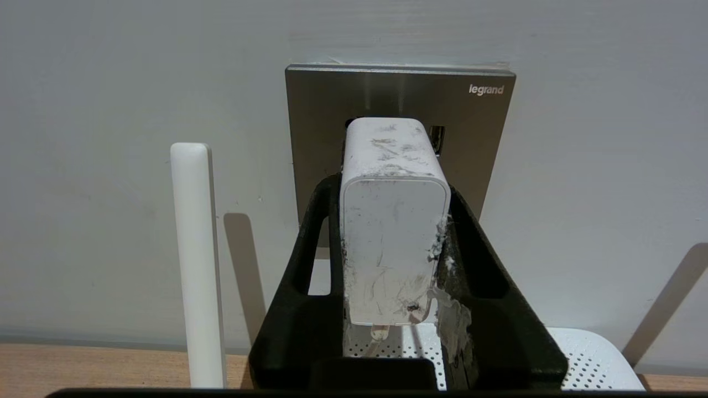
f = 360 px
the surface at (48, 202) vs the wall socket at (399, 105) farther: surface at (48, 202)
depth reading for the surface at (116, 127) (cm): 16.0
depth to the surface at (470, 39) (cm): 13.6
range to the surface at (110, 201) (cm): 18.2
